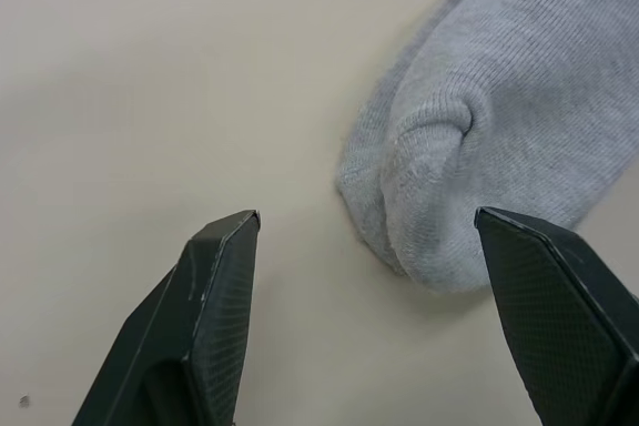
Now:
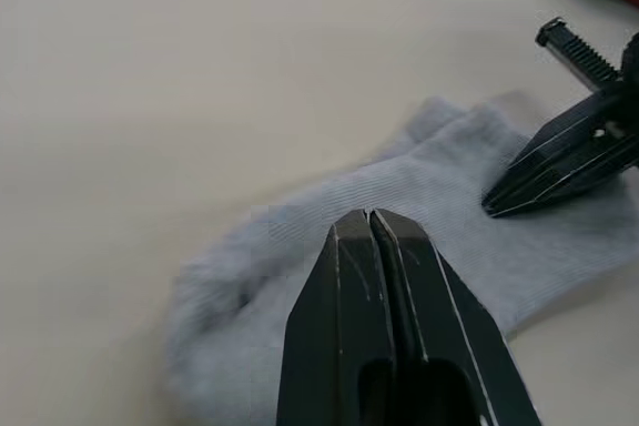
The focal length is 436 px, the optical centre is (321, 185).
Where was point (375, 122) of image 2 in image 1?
out of view
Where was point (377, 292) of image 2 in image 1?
on the gripper
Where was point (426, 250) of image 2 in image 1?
on the gripper
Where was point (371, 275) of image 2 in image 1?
on the gripper
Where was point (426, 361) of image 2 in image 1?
on the gripper
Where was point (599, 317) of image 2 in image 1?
out of view
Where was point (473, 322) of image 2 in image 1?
on the gripper
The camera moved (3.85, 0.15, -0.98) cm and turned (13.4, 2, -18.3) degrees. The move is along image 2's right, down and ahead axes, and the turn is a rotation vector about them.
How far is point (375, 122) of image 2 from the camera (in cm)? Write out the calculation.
Same point in image 1: out of view, so can't triangulate
Depth ≈ 19.7 cm
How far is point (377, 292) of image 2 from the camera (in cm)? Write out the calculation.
Same point in image 1: it moves with the camera, so can't triangulate
Depth ≈ 6.7 cm
